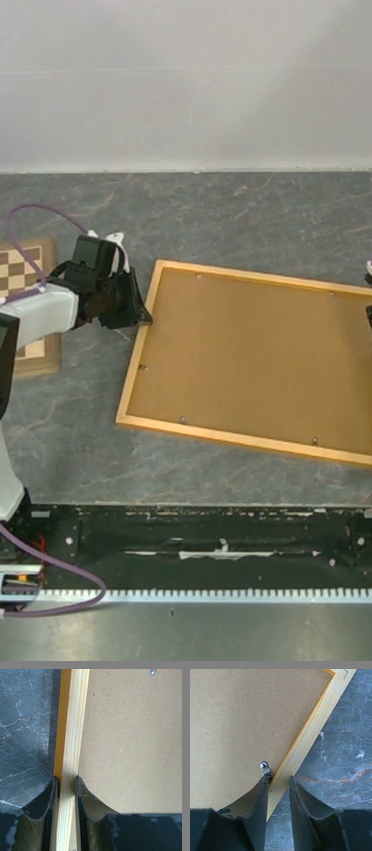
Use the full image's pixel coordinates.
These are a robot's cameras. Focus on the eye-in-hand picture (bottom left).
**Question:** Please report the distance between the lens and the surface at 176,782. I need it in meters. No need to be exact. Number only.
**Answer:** 0.25

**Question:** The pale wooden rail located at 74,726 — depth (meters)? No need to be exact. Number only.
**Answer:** 0.13

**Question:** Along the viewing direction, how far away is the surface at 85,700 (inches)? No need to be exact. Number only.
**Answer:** 5

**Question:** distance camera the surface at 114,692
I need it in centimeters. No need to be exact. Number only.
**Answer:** 16

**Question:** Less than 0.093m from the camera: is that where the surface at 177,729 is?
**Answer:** no

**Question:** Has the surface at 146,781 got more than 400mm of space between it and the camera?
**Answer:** no

